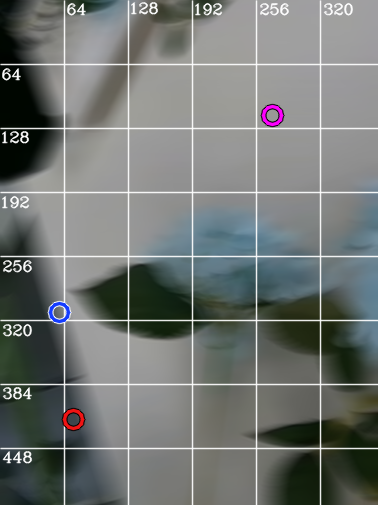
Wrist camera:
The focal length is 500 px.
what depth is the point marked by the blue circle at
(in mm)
~747 millimetres.
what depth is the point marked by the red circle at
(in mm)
~2161 millimetres.
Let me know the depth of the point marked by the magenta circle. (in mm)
~478 millimetres.
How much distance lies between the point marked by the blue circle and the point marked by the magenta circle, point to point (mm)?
~447 millimetres.
